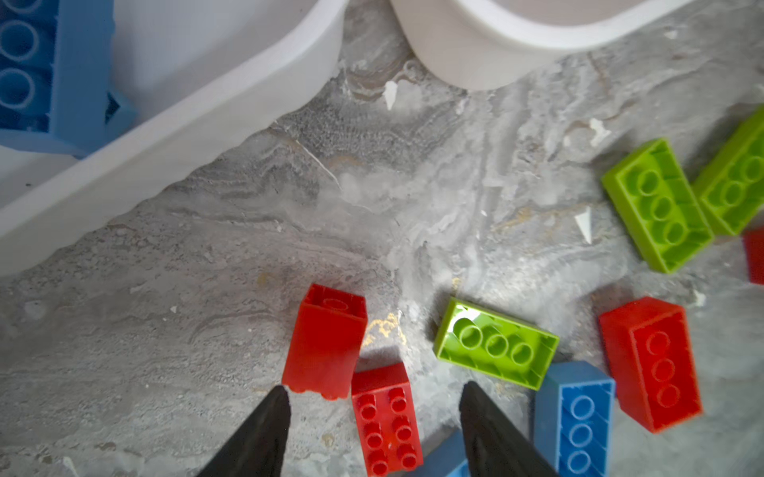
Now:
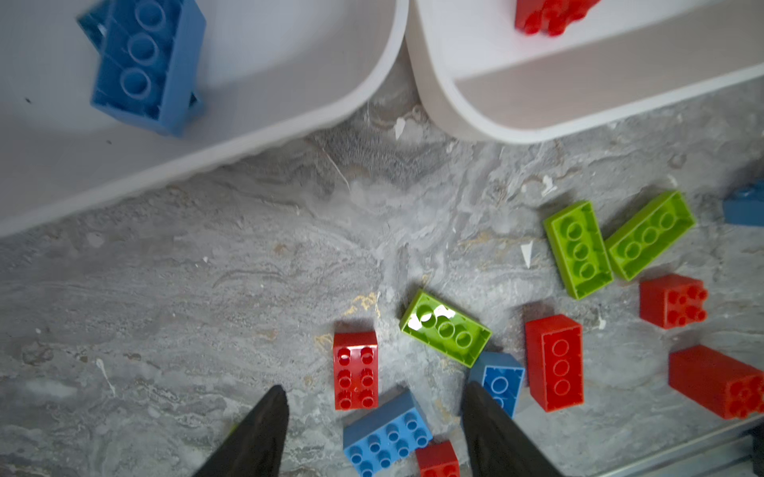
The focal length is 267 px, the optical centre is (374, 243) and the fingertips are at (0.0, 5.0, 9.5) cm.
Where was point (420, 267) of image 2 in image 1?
[447, 269]
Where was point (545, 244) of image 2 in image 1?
[607, 208]
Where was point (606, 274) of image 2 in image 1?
[700, 232]
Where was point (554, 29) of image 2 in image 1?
out of view
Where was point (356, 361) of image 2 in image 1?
[384, 409]
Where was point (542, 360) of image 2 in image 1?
[636, 364]
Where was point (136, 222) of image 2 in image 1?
[81, 278]
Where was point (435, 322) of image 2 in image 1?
[480, 338]
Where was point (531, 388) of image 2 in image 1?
[621, 402]
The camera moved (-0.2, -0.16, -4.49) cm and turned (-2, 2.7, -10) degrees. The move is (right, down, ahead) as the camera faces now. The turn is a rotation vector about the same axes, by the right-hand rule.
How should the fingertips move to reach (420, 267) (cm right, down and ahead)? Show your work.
Same point in image 1: (447, 269)
Lens distortion: small
With the camera's turn undone = (447, 269) rotated by (2, -2.7, 10) degrees = (429, 270)
Parallax in x = 429 - 420 = 9 px, too small to triangulate
Estimated depth ~ 20.0 cm
Right of the camera = (x - centre x) * depth / focal length = (420 - 374) * 20.0 / 267 = 3.4 cm
Down from the camera = (y - centre y) * depth / focal length = (267 - 243) * 20.0 / 267 = 1.8 cm
Offset = (right, down, depth) - fingertips = (3.4, 1.8, 20.0) - (0.0, 5.0, 9.5) = (3.4, -3.2, 10.5) cm
Would closing now pinch that exact spot? no
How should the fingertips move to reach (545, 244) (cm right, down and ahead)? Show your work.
Same point in image 1: (607, 208)
Lens distortion: small
With the camera's turn undone = (607, 208) rotated by (2, -2.7, 10) degrees = (589, 239)
Parallax in x = 589 - 545 = 44 px
Pixels from centre = 589 - 374 = 215 px
Depth = (focal length * move right - pixels from centre * move ahead) / parallax = (267 * (-0.2) - 215 * (-4.49)) / 44 = (-53.4 - (-965.35)) / 44 = 911.95 / 44 = 20.7 cm
Right of the camera = (x - centre x) * depth / focal length = (545 - 374) * 20.7 / 267 = 13.3 cm
Down from the camera = (y - centre y) * depth / focal length = (244 - 243) * 20.7 / 267 = 0.1 cm
Offset = (right, down, depth) - fingertips = (13.3, 0.1, 20.7) - (0.0, 5.0, 9.5) = (13.3, -4.9, 11.2) cm
Would closing now pinch that exact spot? no
